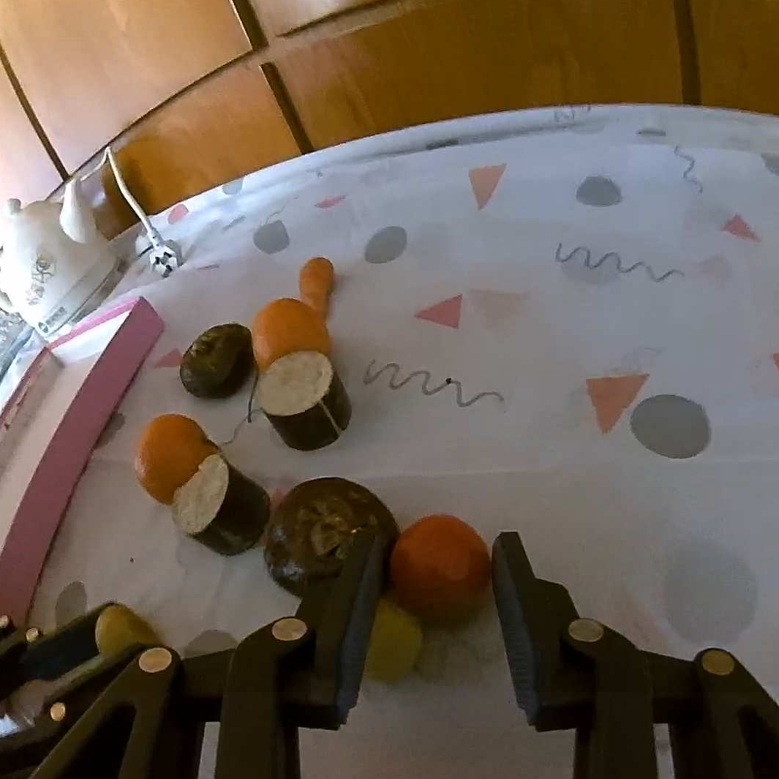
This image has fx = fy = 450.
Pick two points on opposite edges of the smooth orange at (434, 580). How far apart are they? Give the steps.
True size: about 2.9 cm
Edges: (417, 617), (464, 522)
Size in pixels = sqrt((464 - 417)^2 + (617 - 522)^2) = 106 px
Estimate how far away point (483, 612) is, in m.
0.124
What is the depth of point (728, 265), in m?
0.186
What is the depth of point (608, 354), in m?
0.172
